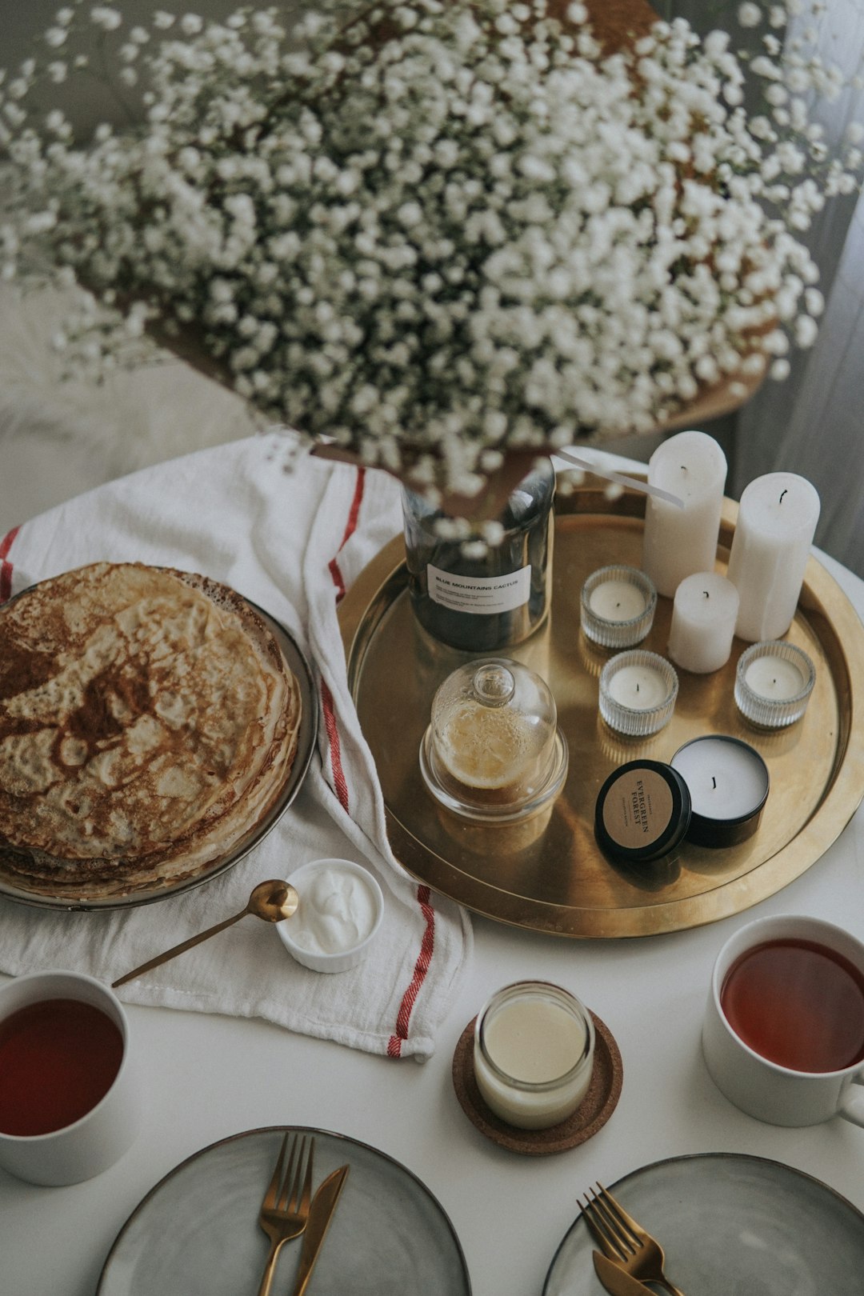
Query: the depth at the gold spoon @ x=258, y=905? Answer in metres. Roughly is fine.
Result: Roughly 1.10 m from the viewpoint.
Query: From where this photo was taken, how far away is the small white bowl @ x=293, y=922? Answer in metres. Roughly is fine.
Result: The small white bowl @ x=293, y=922 sits about 1.10 m away.
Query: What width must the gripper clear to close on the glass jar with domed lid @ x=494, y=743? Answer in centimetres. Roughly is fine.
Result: roughly 10 cm
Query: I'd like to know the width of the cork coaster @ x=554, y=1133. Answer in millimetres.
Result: I'd estimate 94 mm.
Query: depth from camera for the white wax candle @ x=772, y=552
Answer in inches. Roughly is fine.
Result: Somewhere near 46 in.
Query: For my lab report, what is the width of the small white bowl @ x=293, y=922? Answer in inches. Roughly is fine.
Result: 3 in, roughly.
